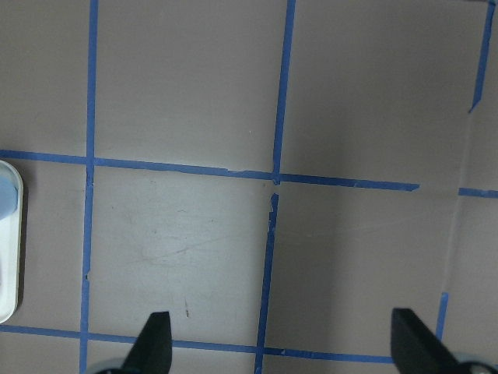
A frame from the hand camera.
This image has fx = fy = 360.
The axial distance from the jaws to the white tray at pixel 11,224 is 0.300 m.
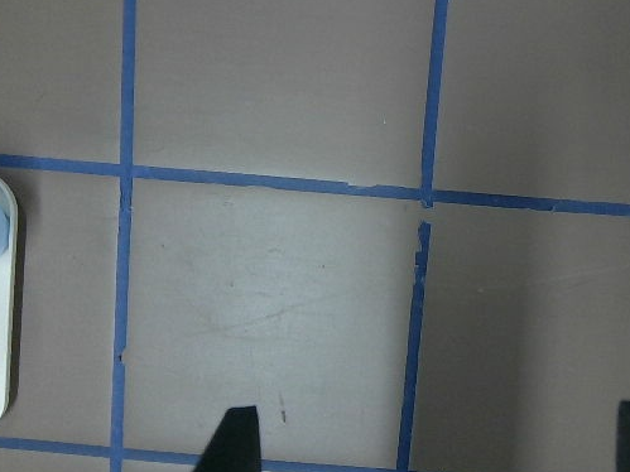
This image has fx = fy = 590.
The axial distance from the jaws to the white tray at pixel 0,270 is 0.300 m.
